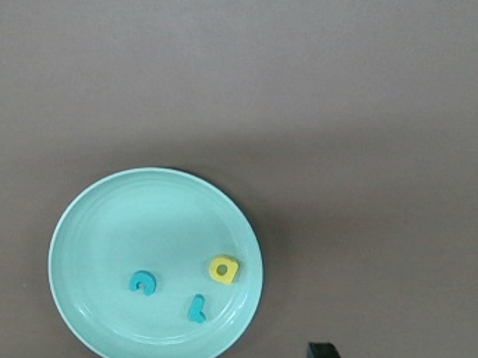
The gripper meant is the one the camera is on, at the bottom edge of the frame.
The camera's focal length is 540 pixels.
is it lined up with the green plate located at x=158, y=222 within 18 mm or not
[A] No
[B] Yes
A
If the gripper moves 150 mm in the direction it points, is it still short of the green plate located at x=158, y=222, or not?
[A] No
[B] Yes
B
